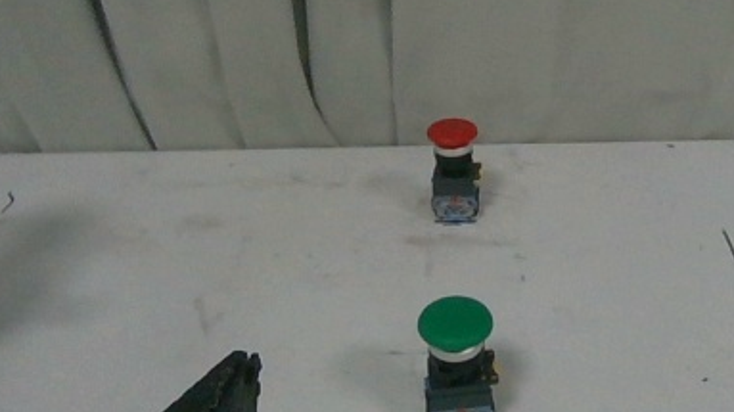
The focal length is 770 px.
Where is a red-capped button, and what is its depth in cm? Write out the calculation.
Location: (449, 135)
Edge pixels: (428, 134), (476, 134)
Size in pixels = 476 - 428 = 48 px
Real size ≈ 3.6 cm
Depth = focal length · real size / size in pixels = 770 · 3.6 / 48 = 57.8 cm
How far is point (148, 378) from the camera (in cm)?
46.7
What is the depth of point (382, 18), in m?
0.626
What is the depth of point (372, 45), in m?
0.641
